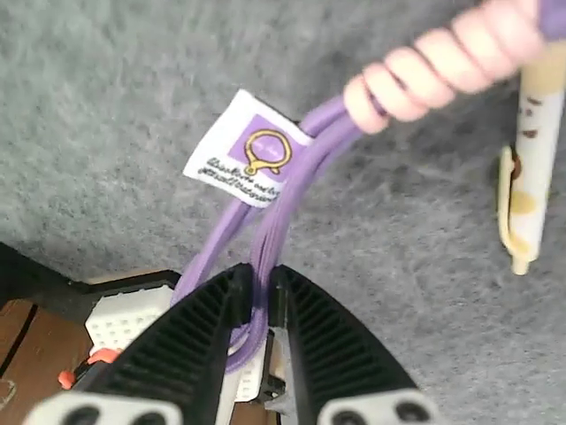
The pen at <534, 168> lies at roughly 0.13m from the camera.
From where the picture was taken, the surface at <342, 216> is about 0.17m away.
Between the surface at <393, 197> and the surface at <384, 276>, the one closer to the camera is the surface at <393, 197>.
distance from the pen at <534, 168> to the surface at <170, 112> is roughly 0.13m
The depth of the surface at <170, 112> is 0.15m.
